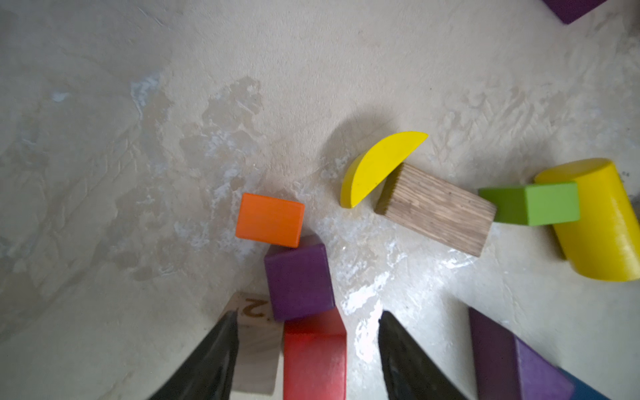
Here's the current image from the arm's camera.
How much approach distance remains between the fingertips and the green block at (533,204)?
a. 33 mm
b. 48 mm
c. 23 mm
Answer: a.
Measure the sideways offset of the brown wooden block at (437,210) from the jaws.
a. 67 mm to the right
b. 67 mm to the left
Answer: a.
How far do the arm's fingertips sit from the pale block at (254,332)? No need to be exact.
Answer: 24 mm
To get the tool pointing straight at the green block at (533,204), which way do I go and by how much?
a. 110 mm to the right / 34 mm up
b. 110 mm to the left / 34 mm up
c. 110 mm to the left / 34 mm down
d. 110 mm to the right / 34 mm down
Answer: a.
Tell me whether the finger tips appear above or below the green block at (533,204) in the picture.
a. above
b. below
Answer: b.
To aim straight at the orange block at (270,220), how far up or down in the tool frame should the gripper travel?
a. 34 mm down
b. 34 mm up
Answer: b.
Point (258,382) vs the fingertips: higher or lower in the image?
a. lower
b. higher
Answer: a.
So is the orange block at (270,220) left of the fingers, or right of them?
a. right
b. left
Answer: b.
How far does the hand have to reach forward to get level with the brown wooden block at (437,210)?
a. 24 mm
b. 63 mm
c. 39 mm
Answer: c.
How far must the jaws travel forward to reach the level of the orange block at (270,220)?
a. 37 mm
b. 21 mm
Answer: b.
